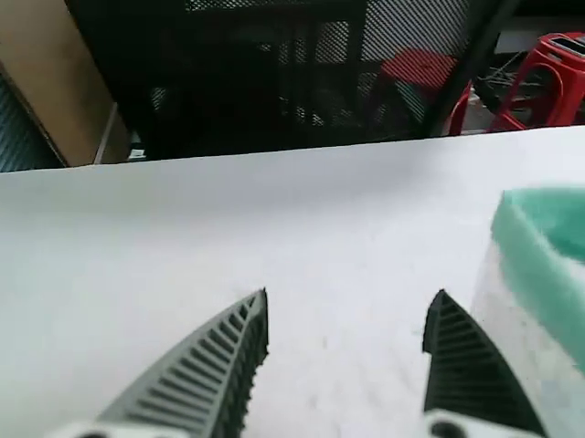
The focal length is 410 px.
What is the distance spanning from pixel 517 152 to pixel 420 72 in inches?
6.12

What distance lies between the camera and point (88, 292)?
331 mm

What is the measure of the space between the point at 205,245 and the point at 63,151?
90.3cm

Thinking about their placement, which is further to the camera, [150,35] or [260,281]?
[150,35]

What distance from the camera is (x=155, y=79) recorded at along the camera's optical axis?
518 millimetres

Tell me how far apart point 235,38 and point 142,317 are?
1.072 feet

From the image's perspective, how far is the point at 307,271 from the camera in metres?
0.345

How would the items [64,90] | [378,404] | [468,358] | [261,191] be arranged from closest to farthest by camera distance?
[468,358] < [378,404] < [261,191] < [64,90]

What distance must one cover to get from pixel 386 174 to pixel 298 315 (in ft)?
0.642

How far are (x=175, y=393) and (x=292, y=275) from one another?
0.850ft

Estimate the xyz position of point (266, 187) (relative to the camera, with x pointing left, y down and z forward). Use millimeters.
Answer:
(27, -34, 421)

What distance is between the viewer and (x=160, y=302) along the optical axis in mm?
324

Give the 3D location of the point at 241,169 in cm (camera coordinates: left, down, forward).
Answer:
(5.5, -5.5, 44.2)

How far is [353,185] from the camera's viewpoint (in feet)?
1.389

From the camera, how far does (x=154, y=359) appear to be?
0.953 feet

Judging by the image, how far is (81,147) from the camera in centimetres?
117.5

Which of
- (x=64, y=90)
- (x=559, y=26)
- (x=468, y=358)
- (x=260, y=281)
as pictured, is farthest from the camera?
(x=559, y=26)

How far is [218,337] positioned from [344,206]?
0.309m

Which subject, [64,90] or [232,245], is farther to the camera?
[64,90]

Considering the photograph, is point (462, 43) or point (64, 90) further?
point (64, 90)

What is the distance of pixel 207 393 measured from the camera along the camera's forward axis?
0.086 meters

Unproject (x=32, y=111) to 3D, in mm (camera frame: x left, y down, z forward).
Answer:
(605, -253, 960)

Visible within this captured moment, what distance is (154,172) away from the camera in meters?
0.437
